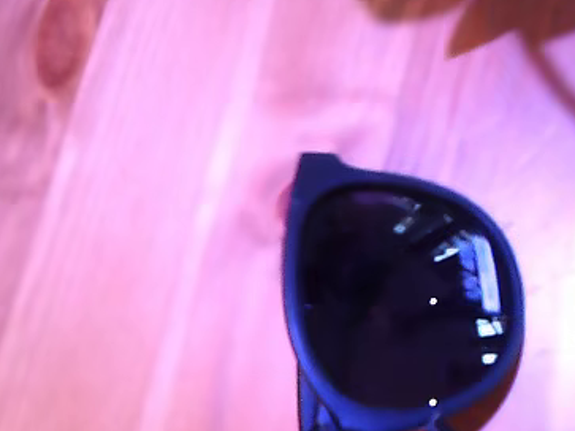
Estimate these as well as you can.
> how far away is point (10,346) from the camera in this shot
It's about 19.3 cm away.
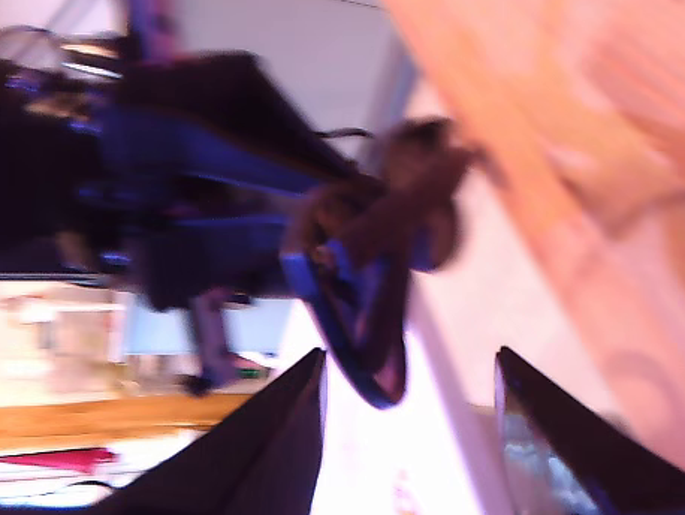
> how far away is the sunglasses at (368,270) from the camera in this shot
It's about 14.8 cm away.
